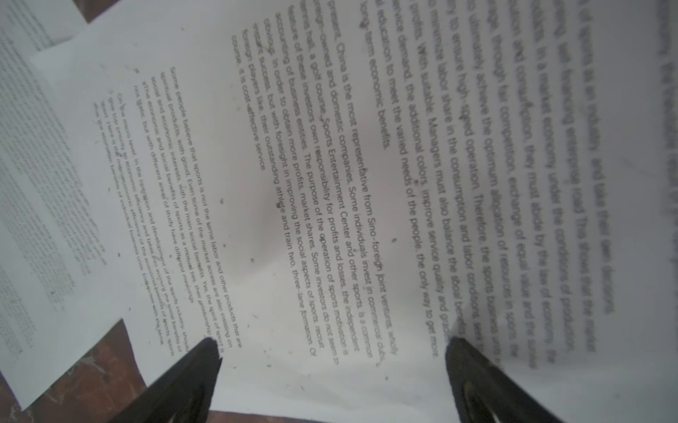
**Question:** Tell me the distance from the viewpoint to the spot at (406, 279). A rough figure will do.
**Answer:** Maybe 97 mm.

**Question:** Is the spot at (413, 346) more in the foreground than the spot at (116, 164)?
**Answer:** yes

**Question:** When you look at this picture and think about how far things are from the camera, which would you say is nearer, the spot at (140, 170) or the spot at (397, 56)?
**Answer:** The spot at (397, 56), I think.

